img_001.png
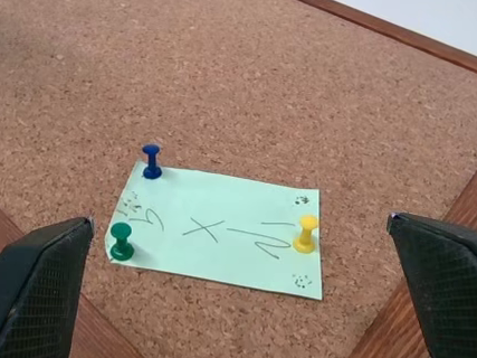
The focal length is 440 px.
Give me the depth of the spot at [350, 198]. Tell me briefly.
Depth: 0.182 m.
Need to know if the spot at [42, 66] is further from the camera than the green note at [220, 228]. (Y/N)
Y.
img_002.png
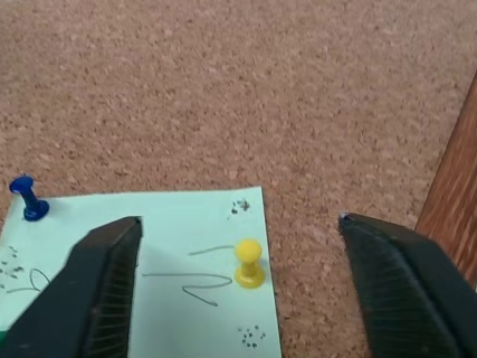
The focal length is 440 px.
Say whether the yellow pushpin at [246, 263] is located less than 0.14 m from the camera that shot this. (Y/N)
Y.
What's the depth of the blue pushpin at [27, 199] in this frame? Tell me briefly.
It's about 0.119 m away.
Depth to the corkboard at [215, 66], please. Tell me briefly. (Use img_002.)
I'd say 0.171 m.
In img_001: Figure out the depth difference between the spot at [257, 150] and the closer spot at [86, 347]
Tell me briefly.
About 0.075 m.
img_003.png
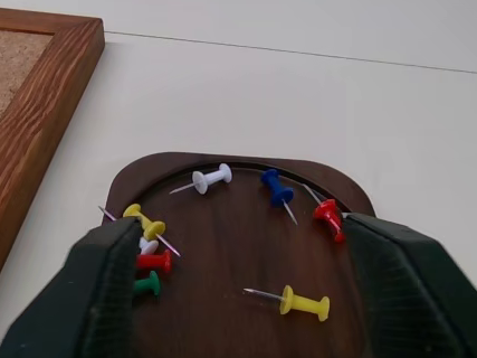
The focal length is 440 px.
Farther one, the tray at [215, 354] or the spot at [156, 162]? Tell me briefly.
The spot at [156, 162] is the farther one.
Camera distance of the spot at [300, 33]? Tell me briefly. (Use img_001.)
Maybe 0.289 m.
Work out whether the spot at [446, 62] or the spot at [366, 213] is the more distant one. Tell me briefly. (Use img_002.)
Looks like the spot at [446, 62].
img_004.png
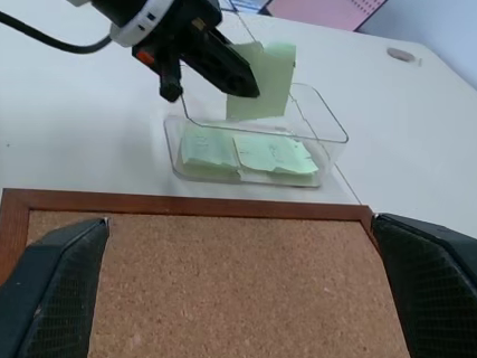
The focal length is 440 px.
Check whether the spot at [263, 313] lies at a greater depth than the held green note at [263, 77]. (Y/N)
N.
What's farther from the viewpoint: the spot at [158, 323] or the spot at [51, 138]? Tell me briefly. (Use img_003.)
The farther one is the spot at [51, 138].
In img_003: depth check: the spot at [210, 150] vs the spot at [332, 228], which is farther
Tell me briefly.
It would be the spot at [210, 150].
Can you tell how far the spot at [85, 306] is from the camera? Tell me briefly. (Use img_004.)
0.079 m, roughly.
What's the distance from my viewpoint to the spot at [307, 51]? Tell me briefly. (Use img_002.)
Its depth is about 0.179 m.
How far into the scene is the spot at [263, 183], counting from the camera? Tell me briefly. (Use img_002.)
Close to 0.135 m.
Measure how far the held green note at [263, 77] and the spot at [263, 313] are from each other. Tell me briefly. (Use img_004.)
Best guess: 0.183 m.
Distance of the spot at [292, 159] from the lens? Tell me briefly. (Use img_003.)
The camera is 0.180 m from the spot at [292, 159].
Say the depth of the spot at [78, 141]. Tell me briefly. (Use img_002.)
The camera is 0.143 m from the spot at [78, 141].
